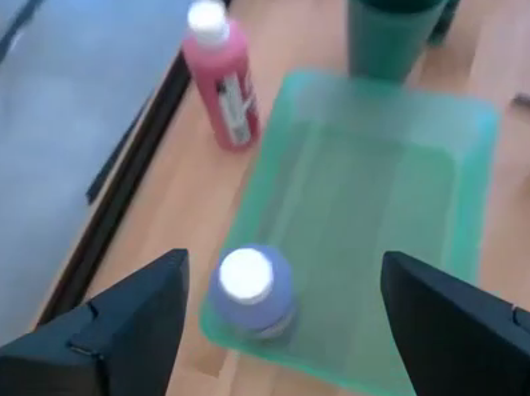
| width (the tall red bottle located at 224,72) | 4.5 cm |
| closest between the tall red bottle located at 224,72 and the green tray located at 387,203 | the tall red bottle |
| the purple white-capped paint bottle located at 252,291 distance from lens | 22.7 cm |
